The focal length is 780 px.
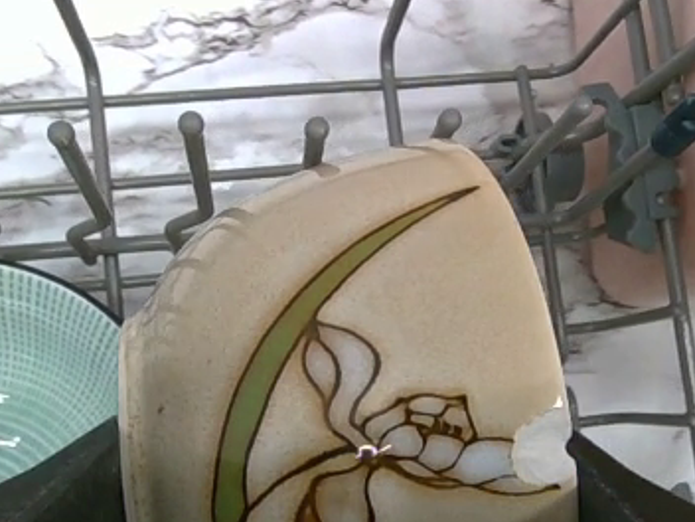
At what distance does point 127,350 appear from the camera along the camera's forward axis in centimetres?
11.4

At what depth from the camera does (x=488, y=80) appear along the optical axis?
25.2cm

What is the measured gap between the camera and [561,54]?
30.3cm

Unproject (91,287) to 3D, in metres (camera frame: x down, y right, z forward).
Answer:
(0.009, -0.085, 0.263)

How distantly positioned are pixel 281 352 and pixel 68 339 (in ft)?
0.374

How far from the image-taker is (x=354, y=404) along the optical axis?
10.6 centimetres

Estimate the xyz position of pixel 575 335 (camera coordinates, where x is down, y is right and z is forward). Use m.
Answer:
(0.027, 0.084, 0.282)

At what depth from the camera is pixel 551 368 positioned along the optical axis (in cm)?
10.7

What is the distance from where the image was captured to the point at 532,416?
10.6cm

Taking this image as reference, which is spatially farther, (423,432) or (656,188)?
(656,188)

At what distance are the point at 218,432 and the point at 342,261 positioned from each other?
3.0cm

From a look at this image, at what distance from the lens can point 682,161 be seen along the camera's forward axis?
19.9 cm

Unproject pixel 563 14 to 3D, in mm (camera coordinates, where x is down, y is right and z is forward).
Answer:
(-95, 84, 306)

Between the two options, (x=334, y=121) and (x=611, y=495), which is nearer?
(x=611, y=495)

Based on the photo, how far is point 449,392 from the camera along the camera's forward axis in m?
0.106

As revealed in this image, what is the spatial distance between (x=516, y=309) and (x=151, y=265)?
0.181m

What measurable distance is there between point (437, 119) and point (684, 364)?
134 millimetres

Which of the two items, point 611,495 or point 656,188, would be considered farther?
point 656,188

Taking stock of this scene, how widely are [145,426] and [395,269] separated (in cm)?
4.2

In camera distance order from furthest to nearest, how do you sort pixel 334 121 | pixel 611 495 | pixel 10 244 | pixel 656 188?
pixel 334 121
pixel 10 244
pixel 656 188
pixel 611 495

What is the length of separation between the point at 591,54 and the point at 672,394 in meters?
0.129

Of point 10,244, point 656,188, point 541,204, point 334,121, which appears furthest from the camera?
point 334,121

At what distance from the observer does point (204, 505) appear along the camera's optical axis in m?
0.106
